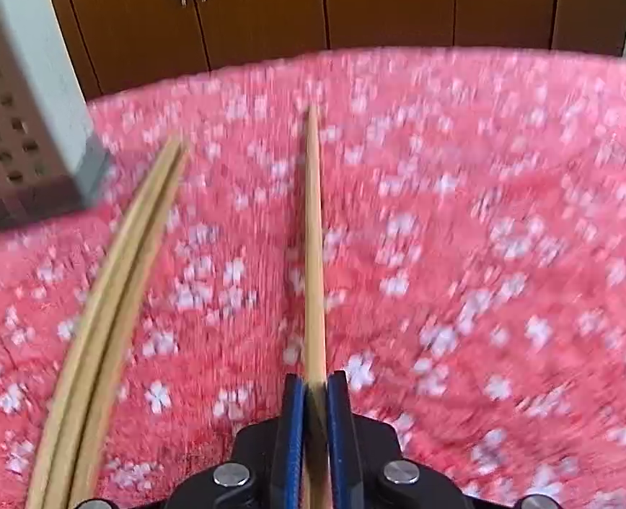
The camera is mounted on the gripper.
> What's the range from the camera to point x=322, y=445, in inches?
4.5 in
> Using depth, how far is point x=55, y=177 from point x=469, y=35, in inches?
57.5 in
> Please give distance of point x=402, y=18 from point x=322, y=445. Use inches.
56.0 in
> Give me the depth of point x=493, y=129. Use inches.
9.4 in
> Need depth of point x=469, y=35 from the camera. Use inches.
51.4 in
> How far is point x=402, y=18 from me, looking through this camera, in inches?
49.4 in
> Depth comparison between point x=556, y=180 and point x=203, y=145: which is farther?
Point x=203, y=145
